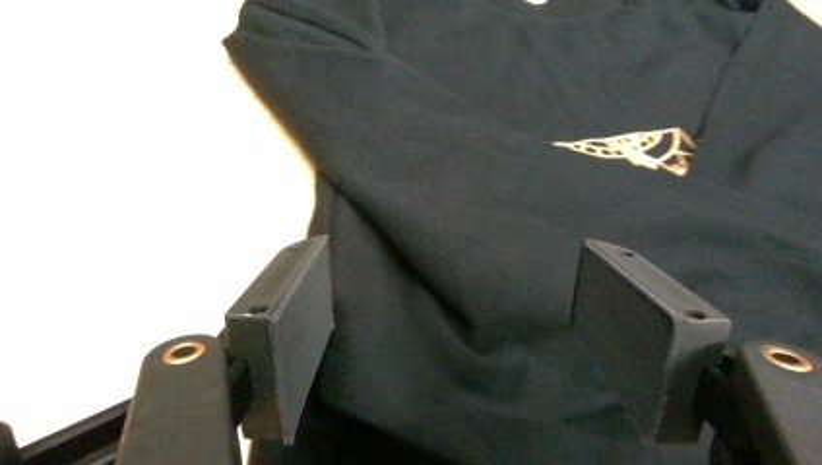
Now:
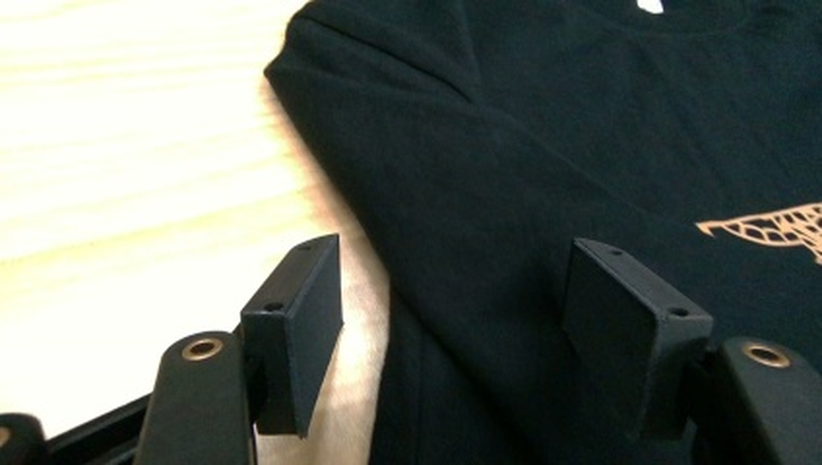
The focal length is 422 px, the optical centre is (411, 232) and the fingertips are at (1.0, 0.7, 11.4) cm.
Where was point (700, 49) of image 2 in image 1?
[568, 29]
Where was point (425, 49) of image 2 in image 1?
[342, 22]
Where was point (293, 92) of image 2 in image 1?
[243, 52]
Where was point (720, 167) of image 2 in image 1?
[572, 108]
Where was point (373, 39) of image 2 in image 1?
[303, 16]
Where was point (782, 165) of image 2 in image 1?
[620, 107]
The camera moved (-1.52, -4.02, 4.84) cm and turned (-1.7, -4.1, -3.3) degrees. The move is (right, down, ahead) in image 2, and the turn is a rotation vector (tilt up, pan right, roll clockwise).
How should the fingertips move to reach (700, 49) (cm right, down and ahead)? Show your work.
Match in image 1: (568, 29)
Lens distortion: small
With the camera's turn undone = (568, 29) rotated by (1.7, 4.1, 3.3) degrees = (619, 17)
Shift in x = 619 - 700 = -81 px
Pixels from centre = 619 - 411 = 208 px
Depth = (focal length * move right - pixels from centre * move ahead) / shift = (422 * (-1.52) - 208 * 4.84) / (-81) = (-641.44 - 1006.72) / (-81) = -1648.16 / (-81) = 20.3 cm
Right of the camera ≈ 14.1 cm
Down from the camera ≈ -9.0 cm
Offset = (right, down, depth) - fingertips = (14.1, -9.0, 20.3) - (1.0, 0.7, 11.4) = (13.1, -9.7, 8.9) cm
Would closing now pinch that exact spot? no
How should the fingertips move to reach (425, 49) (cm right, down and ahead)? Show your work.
Match in image 1: (342, 22)
Lens distortion: small
With the camera's turn undone = (342, 22) rotated by (1.7, 4.1, 3.3) degrees = (384, 5)
Shift in y = 5 - 49 = -44 px
Pixels from centre = 5 - 232 = -227 px
Depth = (focal length * move down - pixels from centre * move ahead) / shift = (422 * (-4.02) - (-227) * 4.84) / (-44) = (-1696.44 - (-1098.68)) / (-44) = -597.76 / (-44) = 13.6 cm
Right of the camera = (x - centre x) * depth / focal length = (425 - 411) * 13.6 / 422 = 0.5 cm
Down from the camera = (y - centre y) * depth / focal length = (49 - 232) * 13.6 / 422 = -5.9 cm
Offset = (right, down, depth) - fingertips = (0.5, -5.9, 13.6) - (1.0, 0.7, 11.4) = (-0.5, -6.6, 2.2) cm
Would closing now pinch that exact spot? no
